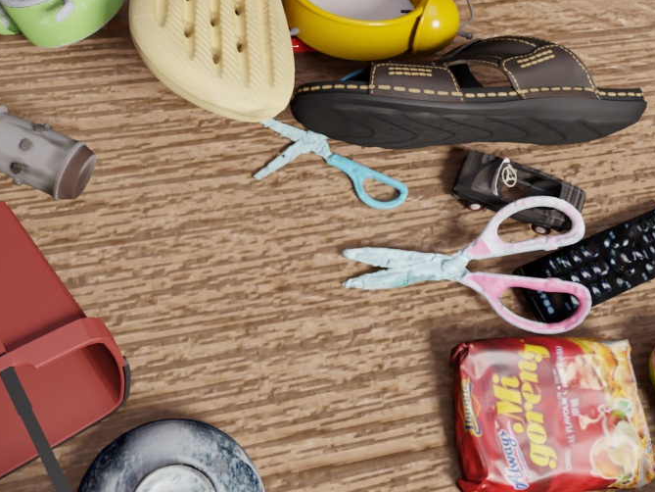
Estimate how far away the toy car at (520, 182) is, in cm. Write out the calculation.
Edges: (461, 166), (582, 208)
Real size across the line of sight ≈ 9.3 cm
Size in the image = √((582 − 461)² + (208 − 166)²) = 128 px
Focal length ≈ 900 px
Distance from the camera = focal length × real size ÷ size in the image = 900 × 9.3 ÷ 128 = 65.4 cm
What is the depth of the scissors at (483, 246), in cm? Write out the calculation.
Edges: (344, 285), (583, 285)
Real size across the line of sight ≈ 16.5 cm
Size in the image = 583 − 344 = 239 px
Distance from the camera = focal length × real size ÷ size in the image = 900 × 16.5 ÷ 239 = 62.1 cm
